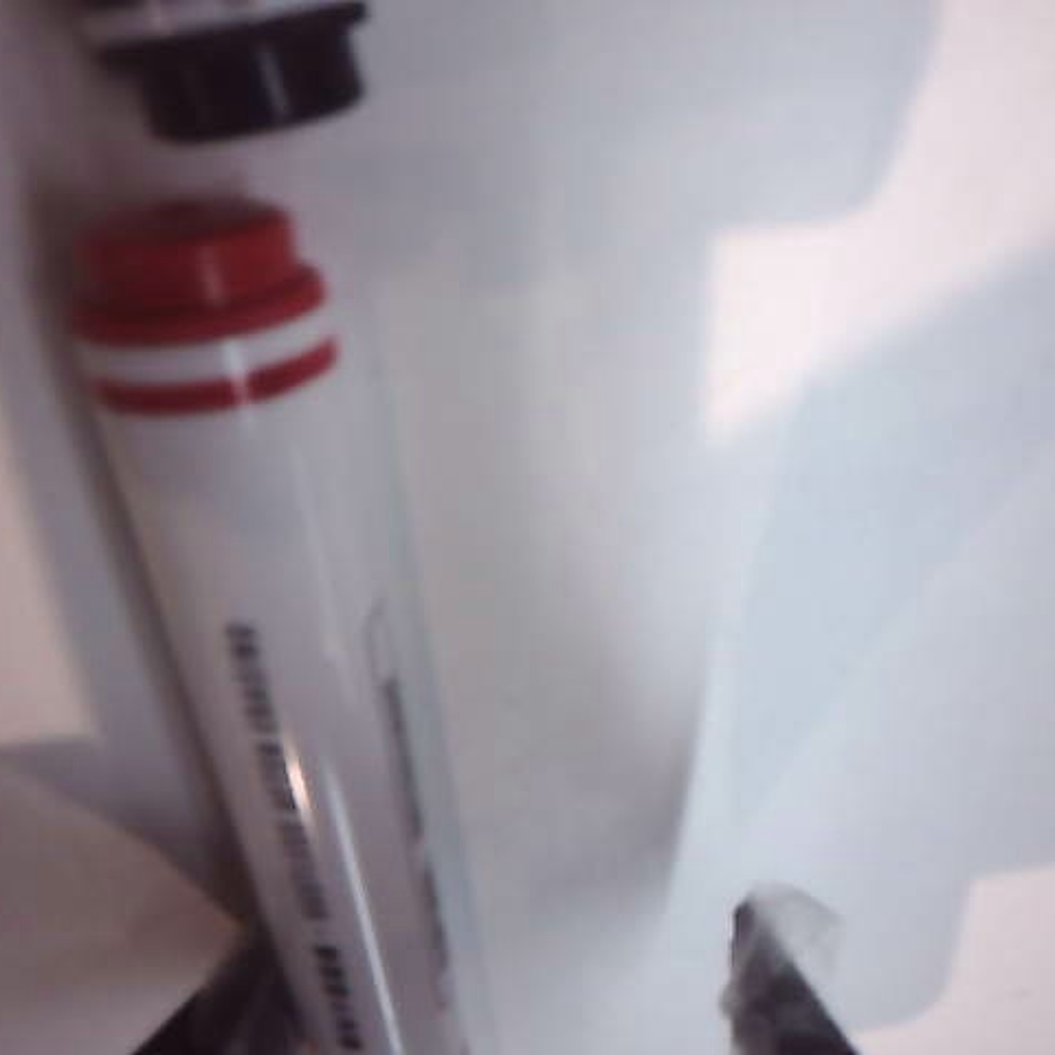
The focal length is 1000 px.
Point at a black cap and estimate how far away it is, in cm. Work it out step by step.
Pixel: (251, 78)
Endpoints: (144, 98), (353, 57)
Size in pixels = sqrt((353 - 144)^2 + (98 - 57)^2) = 213 px
True size: about 1.3 cm
Distance from the camera = focal length * true size / size in pixels = 1000 * 1.3 / 213 = 6.1 cm
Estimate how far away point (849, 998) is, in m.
0.14
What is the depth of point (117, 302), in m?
0.07
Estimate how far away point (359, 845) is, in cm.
8.4
